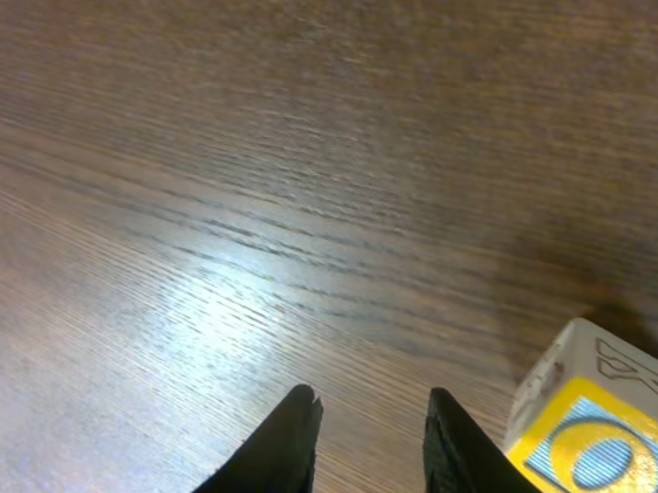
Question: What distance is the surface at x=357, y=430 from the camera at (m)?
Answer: ~0.156 metres.

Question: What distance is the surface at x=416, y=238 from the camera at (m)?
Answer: ~0.126 metres.

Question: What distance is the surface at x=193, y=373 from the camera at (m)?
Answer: ~0.191 metres.

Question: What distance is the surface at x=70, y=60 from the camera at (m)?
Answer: ~0.179 metres.

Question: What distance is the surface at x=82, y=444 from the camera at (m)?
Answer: ~0.254 metres.

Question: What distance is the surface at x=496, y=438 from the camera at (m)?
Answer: ~0.130 metres.

